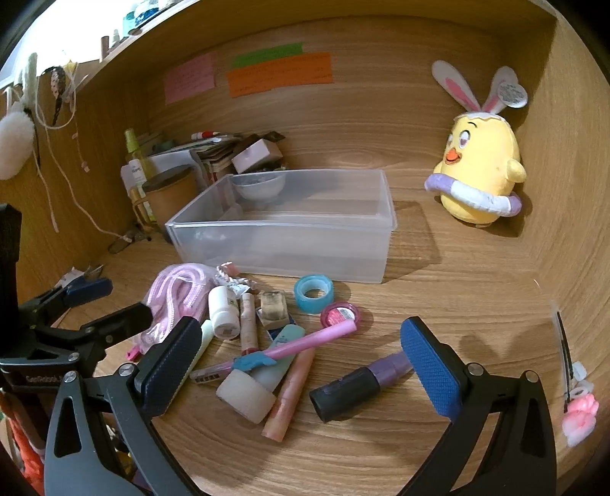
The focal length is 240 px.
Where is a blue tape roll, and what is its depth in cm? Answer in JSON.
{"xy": [316, 281], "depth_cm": 23.7}
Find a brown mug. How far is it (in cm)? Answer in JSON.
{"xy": [172, 188], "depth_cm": 30.7}
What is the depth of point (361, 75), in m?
0.312
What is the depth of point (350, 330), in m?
0.148
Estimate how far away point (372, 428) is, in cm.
12.6
